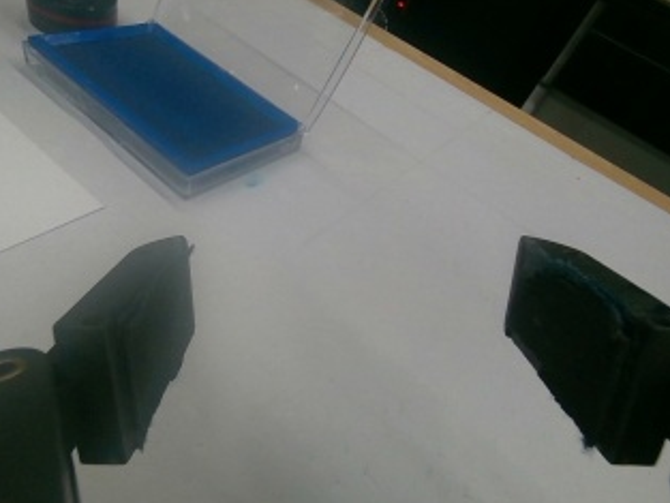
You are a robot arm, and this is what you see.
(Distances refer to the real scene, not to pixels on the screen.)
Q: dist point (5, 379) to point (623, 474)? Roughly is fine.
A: Approx. 0.22 m.
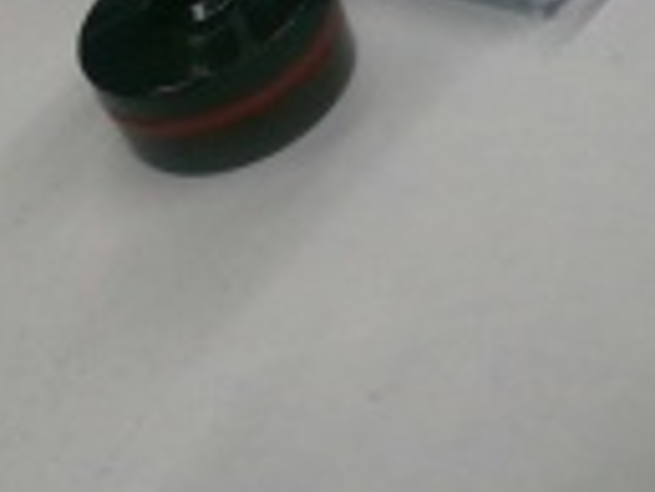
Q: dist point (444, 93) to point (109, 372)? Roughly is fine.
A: Approx. 0.08 m.
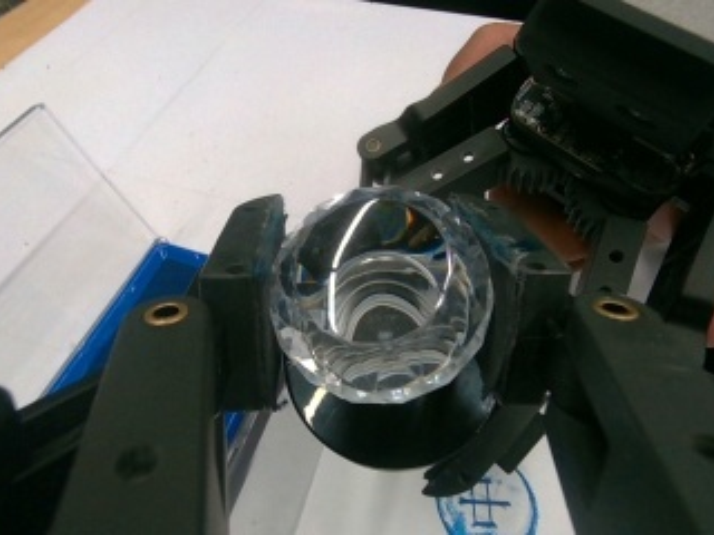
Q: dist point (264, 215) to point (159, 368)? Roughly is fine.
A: Approx. 0.04 m.
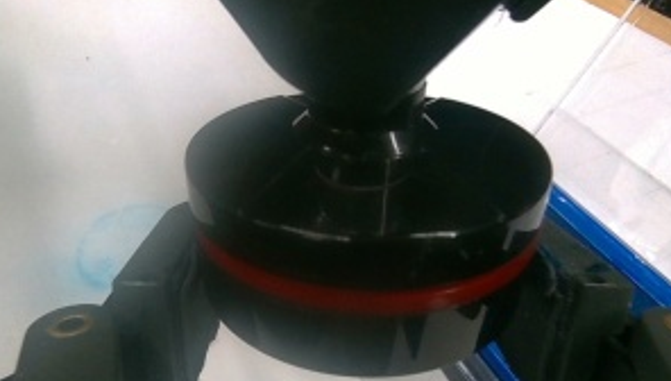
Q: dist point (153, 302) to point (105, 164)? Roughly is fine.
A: Approx. 0.18 m.
